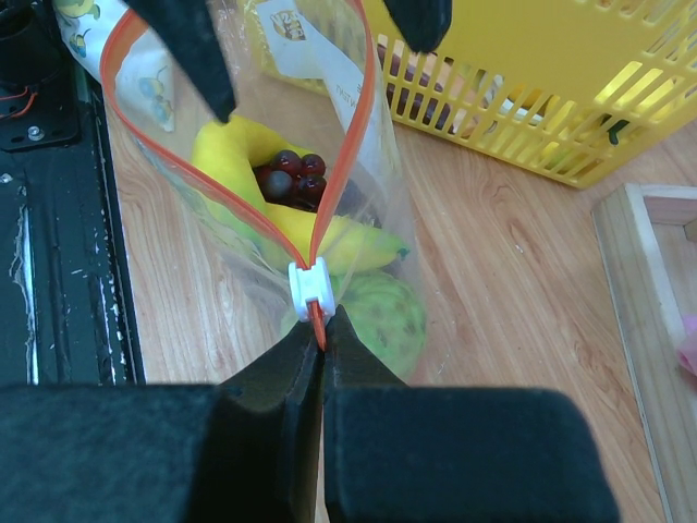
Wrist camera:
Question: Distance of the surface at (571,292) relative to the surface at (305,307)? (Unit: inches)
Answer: 14.4

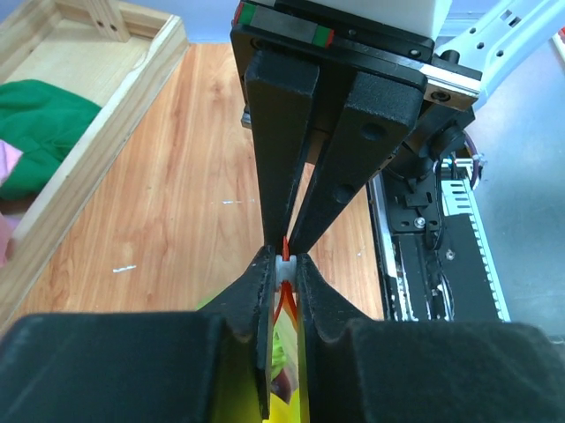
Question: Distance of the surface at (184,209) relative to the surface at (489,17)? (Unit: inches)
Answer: 14.9

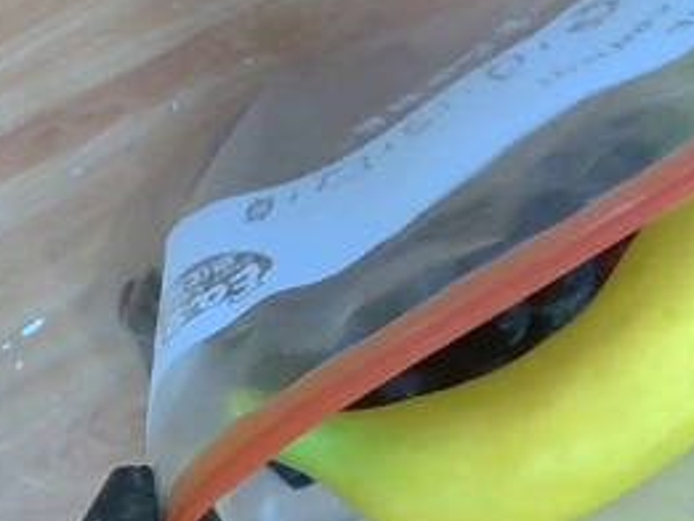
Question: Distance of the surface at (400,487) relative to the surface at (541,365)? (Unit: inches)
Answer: 1.5

